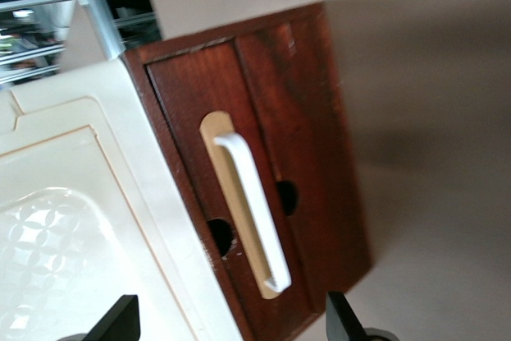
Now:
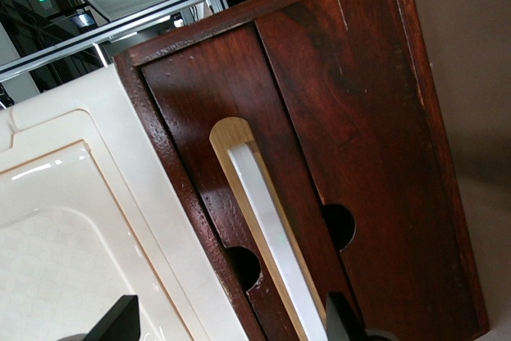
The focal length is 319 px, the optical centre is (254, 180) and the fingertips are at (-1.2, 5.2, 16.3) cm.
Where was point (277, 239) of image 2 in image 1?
[262, 212]
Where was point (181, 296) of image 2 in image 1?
[171, 266]
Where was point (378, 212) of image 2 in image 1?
[312, 186]
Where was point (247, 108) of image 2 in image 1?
[227, 105]
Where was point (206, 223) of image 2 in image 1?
[194, 200]
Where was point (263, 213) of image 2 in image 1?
[252, 191]
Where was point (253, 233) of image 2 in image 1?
[232, 207]
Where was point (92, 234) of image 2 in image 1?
[93, 215]
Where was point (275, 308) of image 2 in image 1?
[244, 269]
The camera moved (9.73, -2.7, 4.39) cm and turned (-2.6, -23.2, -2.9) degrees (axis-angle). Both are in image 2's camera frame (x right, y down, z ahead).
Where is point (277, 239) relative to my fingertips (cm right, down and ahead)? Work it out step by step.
Same point in image 1: (262, 212)
Lens distortion: small
Without the rotation = (262, 212) rotated by (2.6, 23.2, 2.9) degrees = (398, 204)
Disparity in x = 398 − 277 = 121 px
Pixels from centre = 398 − 254 = 144 px
Depth = (focal length × move right − pixels from centre × move ahead) / disparity = (319 × 9.73 − 144 × 4.39) / 121 = (3103.87 − 632.16) / 121 = 2471.71 / 121 = 20.4 cm
Right of the camera = (x − centre x) × depth / focal length = (277 − 254) × 20.4 / 319 = 1.5 cm
Down from the camera = (y − centre y) × depth / focal length = (239 − 180) × 20.4 / 319 = 3.8 cm
From the fingertips = (right, down, depth) − fingertips = (1.5, 3.8, 20.4) − (-1.2, 5.2, 16.3) = (2.7, -1.4, 4.1) cm
Between the fingers? no
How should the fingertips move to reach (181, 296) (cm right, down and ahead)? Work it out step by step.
Same point in image 1: (171, 266)
Lens distortion: small
Without the rotation = (171, 266) rotated by (2.6, 23.2, 2.9) degrees = (299, 248)
Disparity in x = 299 − 181 = 118 px
Pixels from centre = 299 − 254 = 45 px
Depth = (focal length × move right − pixels from centre × move ahead) / disparity = (319 × 9.73 − 45 × 4.39) / 118 = (3103.87 − 197.55) / 118 = 2906.32 / 118 = 24.6 cm
Right of the camera = (x − centre x) × depth / focal length = (181 − 254) × 24.6 / 319 = -5.6 cm
Down from the camera = (y − centre y) × depth / focal length = (296 − 180) × 24.6 / 319 = 8.9 cm
From the fingertips = (right, down, depth) − fingertips = (-5.6, 8.9, 24.6) − (-1.2, 5.2, 16.3) = (-4.4, 3.7, 8.3) cm
Between the fingers? no
